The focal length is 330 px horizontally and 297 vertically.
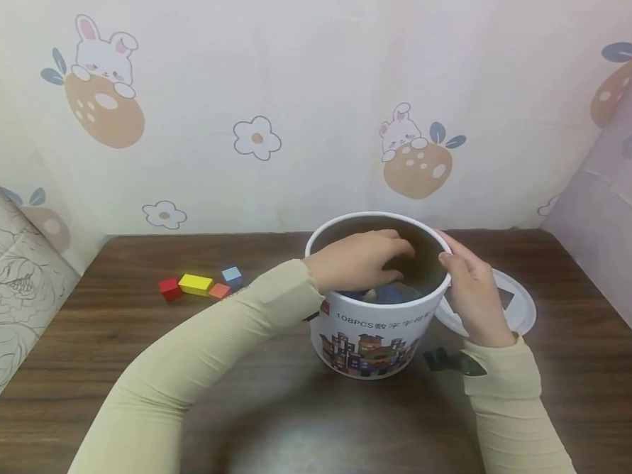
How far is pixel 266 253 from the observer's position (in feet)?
2.301

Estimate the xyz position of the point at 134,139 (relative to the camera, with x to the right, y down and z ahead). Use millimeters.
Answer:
(-315, -189, 575)

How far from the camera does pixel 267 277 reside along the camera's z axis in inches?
13.06

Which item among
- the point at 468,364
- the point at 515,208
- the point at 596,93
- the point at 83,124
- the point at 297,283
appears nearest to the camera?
the point at 297,283

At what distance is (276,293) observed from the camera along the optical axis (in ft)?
1.014

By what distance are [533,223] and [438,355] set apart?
1.655ft

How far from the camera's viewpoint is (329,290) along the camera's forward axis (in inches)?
13.48

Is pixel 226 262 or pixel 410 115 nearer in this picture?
pixel 410 115

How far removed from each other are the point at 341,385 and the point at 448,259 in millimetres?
272

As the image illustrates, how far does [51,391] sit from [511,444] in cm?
60.5

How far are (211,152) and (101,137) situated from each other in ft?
0.608

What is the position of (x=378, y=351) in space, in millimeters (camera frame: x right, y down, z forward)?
(80, 162, 418)

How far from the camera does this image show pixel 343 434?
0.436 meters

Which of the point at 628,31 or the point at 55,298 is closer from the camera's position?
the point at 628,31

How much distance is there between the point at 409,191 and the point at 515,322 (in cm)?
32.2

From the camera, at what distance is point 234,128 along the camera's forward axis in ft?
1.905

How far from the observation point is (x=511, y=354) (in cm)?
34.3

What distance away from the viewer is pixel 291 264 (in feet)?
1.107

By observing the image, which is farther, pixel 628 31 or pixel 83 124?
pixel 83 124

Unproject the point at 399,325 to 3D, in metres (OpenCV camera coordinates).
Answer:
(0.095, 0.112, 0.373)

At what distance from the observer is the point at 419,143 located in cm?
61.0

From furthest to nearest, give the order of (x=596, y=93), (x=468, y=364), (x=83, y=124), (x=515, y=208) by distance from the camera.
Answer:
(x=515, y=208) > (x=83, y=124) > (x=596, y=93) > (x=468, y=364)

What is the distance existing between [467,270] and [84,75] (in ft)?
2.011
